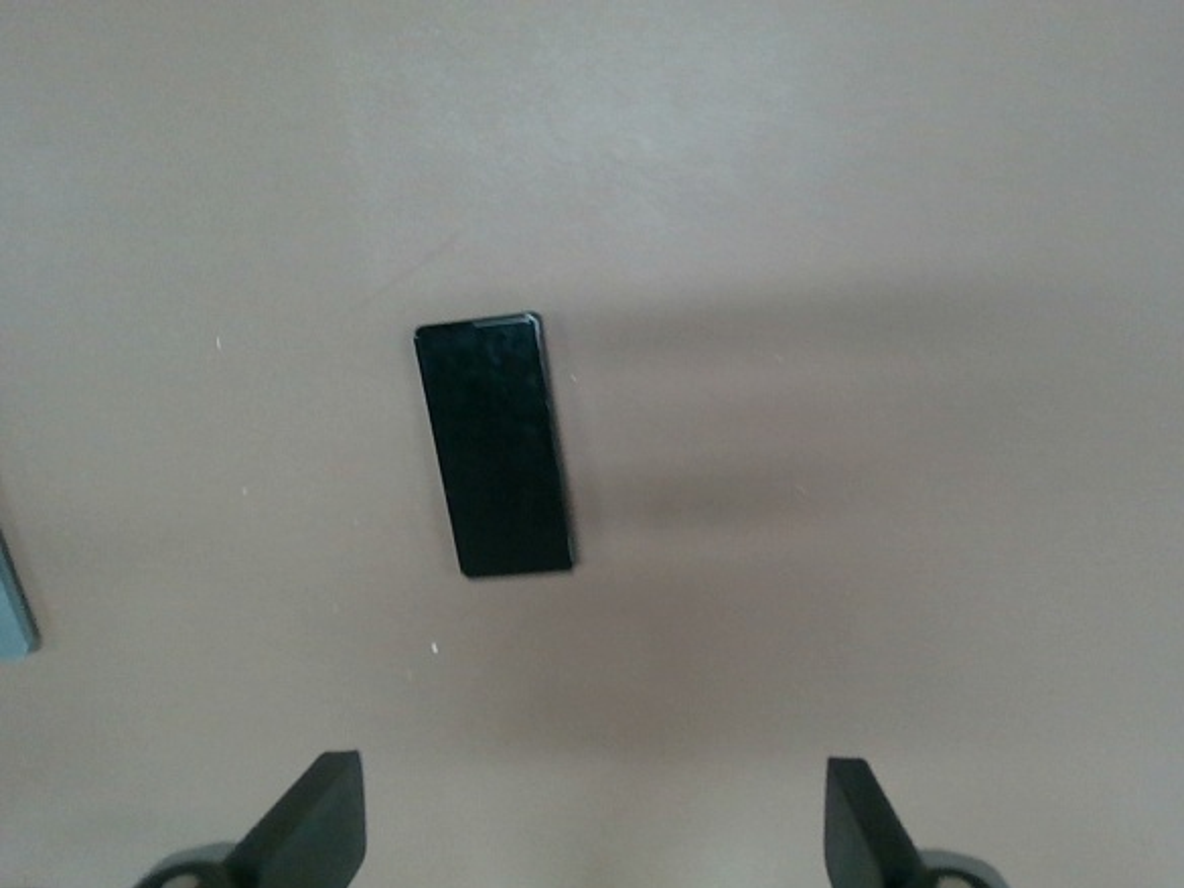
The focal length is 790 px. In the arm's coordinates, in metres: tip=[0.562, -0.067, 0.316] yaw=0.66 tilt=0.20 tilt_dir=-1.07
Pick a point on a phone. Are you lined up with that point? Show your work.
Phone: at (495, 447)
Going straight down, the gripper lands at: (647, 425)
Offset right in the image ~ -0.090 m
Offset up in the image ~ -0.011 m
Image right, in the arm's axes = (cos(yaw), sin(yaw)) = (cos(0.66), sin(0.66)) = (0.790, 0.613)
Image up, in the arm's axes = (-sin(yaw), cos(yaw)) = (-0.613, 0.790)
Move = offset right * image right + offset up * image up = -0.090 * (0.790, 0.613) + (-0.011) * (-0.613, 0.790) = (-0.064, -0.064) m
Target = tip + move = (0.562, -0.067) + (-0.064, -0.064) = (0.498, -0.131) m
Length of the move = sqrt((-0.064)**2 + (-0.064)**2) = 0.091 m
Lined up (within 0.02 m)? 0.091 >= 0.02, so no
